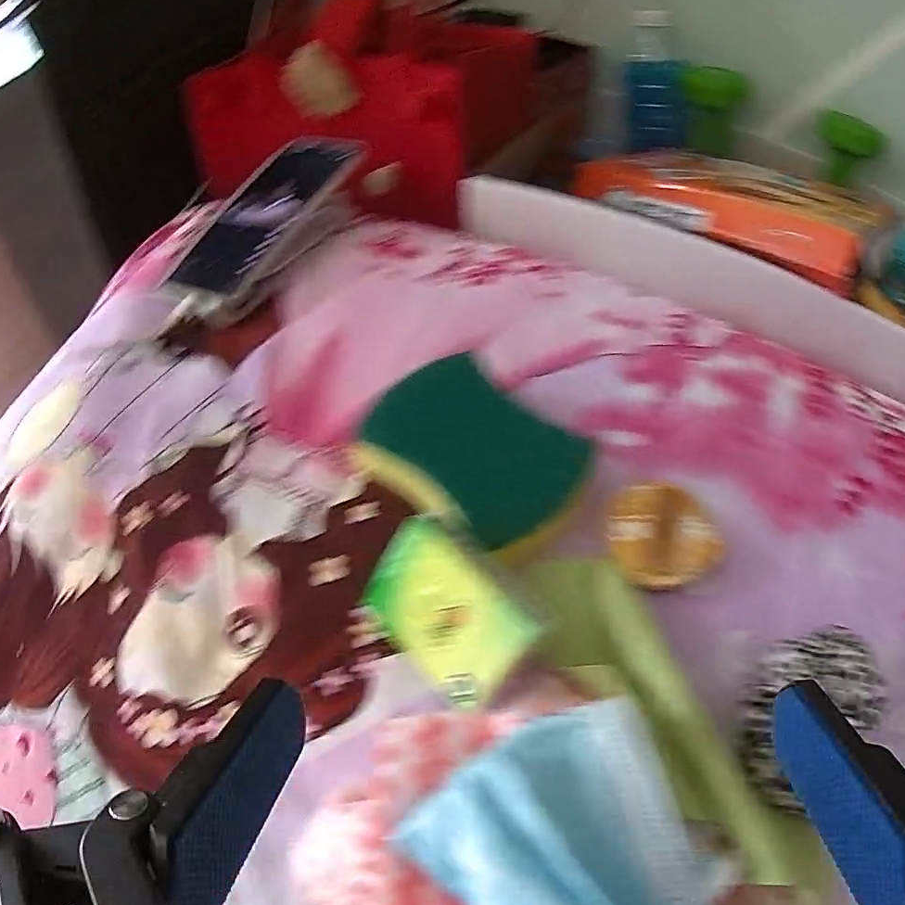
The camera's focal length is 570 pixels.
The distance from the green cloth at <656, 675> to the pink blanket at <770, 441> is 170 mm.
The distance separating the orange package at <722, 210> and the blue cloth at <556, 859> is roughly 399 mm.
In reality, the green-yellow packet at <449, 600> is 67 mm wide.
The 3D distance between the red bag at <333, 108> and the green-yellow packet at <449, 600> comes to 409 mm.
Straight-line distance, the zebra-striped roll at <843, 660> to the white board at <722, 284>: 267 mm.
